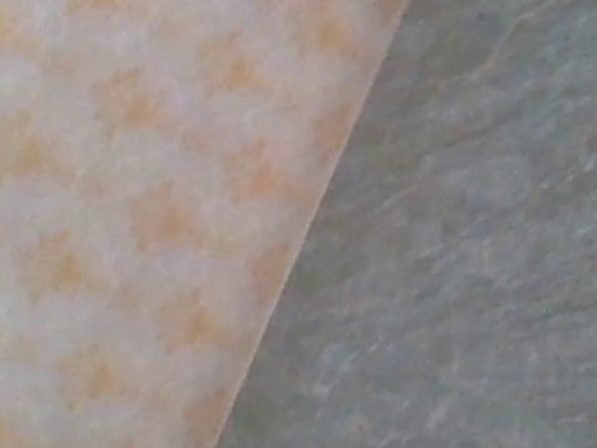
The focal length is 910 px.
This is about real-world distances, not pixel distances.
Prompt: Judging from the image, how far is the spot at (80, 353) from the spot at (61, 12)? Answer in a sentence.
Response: The direct distance between the spot at (80, 353) and the spot at (61, 12) works out to 0.267m.

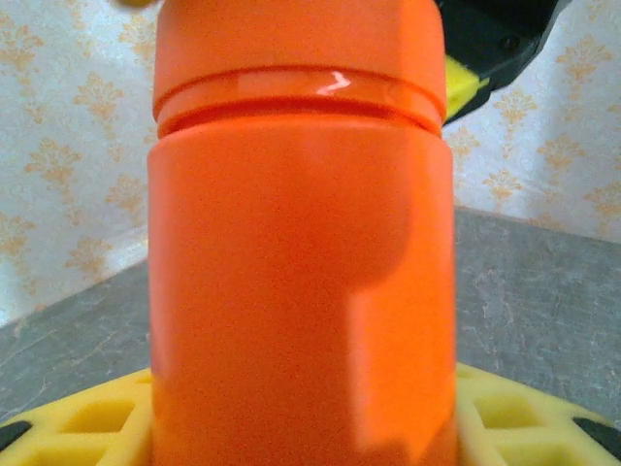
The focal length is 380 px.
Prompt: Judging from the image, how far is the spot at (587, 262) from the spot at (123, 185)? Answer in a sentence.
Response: The direct distance between the spot at (587, 262) and the spot at (123, 185) works out to 0.595m.

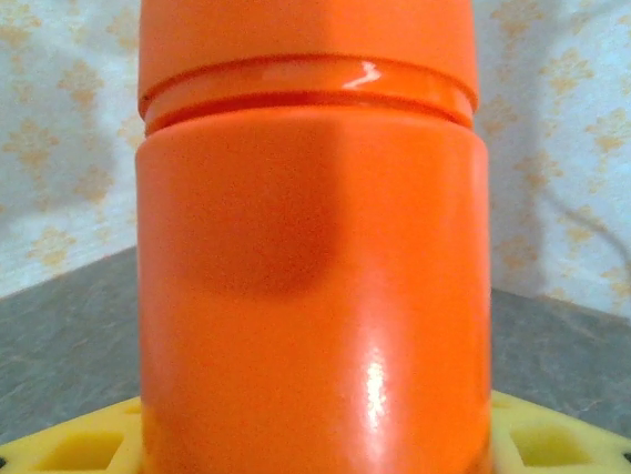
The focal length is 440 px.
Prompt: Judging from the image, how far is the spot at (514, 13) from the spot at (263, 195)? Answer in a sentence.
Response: The direct distance between the spot at (514, 13) and the spot at (263, 195) works out to 0.621m.

